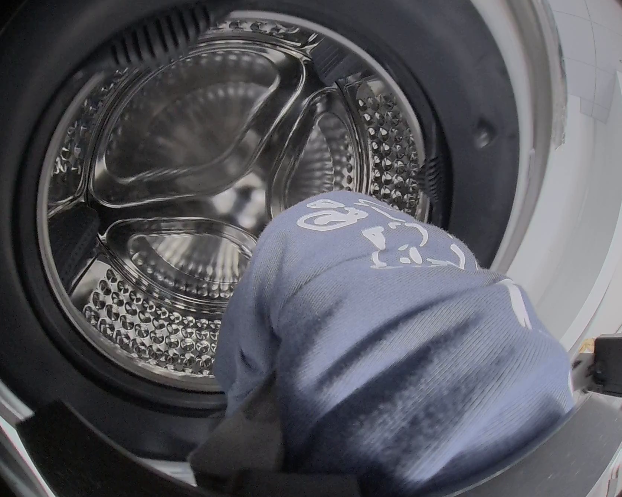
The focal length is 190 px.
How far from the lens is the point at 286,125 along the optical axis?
27.4 centimetres

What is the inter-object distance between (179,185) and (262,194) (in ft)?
0.426

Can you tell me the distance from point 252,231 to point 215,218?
65 mm

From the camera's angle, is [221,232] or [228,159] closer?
[228,159]

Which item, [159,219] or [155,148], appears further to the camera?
[159,219]

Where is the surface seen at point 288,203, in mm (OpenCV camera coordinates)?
(-39, -78, 332)

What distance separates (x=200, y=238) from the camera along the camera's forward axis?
0.311 m

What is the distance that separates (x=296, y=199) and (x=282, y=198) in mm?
26

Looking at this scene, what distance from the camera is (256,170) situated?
0.280 m

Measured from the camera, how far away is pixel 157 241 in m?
0.279

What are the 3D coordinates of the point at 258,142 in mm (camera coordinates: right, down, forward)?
(-80, -159, 264)

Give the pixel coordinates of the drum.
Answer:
(188, 151)

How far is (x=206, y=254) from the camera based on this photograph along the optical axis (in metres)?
0.326

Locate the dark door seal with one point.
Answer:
(32, 322)

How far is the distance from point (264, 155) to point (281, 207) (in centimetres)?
9.2

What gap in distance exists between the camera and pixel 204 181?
0.853 feet

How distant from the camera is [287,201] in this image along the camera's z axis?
32.9 cm

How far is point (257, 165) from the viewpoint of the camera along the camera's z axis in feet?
0.909
